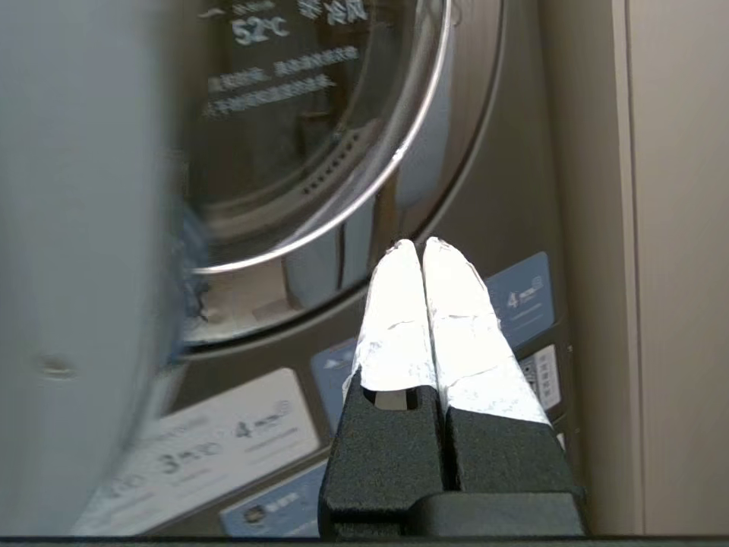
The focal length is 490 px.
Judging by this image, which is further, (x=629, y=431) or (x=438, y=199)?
(x=629, y=431)

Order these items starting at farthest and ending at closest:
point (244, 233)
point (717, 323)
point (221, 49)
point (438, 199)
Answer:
point (717, 323), point (438, 199), point (244, 233), point (221, 49)

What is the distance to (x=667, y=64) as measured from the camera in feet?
1.65

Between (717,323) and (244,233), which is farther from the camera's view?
(717,323)

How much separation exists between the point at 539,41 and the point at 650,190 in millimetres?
214

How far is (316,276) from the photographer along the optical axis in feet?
1.45

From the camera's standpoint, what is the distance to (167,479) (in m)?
0.43

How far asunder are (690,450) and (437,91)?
0.71 m

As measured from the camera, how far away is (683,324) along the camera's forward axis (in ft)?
2.13

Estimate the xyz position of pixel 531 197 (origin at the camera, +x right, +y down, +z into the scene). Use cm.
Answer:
(17.9, -8.2, 52.4)

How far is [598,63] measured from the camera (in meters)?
0.49

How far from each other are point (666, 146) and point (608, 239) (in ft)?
0.39

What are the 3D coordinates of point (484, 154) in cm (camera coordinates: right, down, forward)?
(11.8, -11.9, 48.7)

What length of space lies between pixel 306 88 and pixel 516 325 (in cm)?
34.4

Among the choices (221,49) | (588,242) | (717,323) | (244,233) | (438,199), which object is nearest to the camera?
(221,49)

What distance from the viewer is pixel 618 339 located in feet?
2.02

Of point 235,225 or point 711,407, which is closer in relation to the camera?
point 235,225

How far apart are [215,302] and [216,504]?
197 millimetres

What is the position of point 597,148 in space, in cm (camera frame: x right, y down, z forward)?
(25.1, -13.6, 52.3)

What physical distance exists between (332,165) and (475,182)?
153mm

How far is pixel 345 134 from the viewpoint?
423mm

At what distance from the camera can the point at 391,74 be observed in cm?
42.7

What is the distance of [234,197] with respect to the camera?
401 mm
